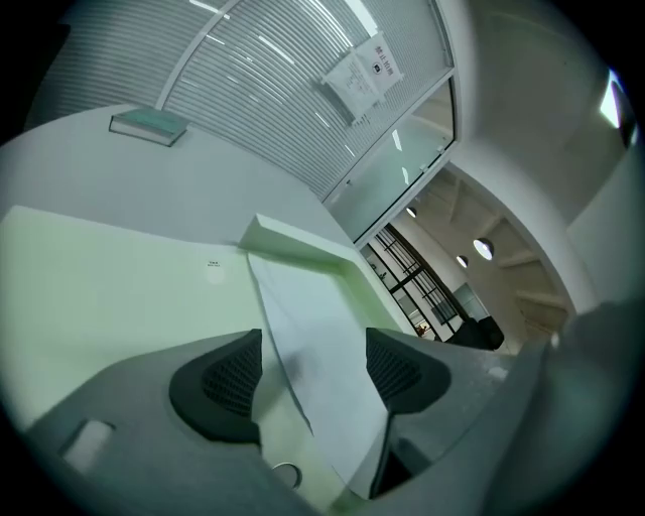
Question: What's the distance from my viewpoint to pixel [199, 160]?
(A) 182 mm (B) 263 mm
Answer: B

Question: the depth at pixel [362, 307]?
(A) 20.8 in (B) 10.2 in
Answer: B

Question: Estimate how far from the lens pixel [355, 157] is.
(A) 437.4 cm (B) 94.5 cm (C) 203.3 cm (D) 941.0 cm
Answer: B

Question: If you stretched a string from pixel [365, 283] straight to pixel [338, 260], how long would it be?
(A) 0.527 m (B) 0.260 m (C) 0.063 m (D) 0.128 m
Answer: C

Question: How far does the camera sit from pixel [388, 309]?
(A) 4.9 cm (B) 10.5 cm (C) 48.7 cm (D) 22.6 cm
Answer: D

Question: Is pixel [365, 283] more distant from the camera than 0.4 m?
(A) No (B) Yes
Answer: A

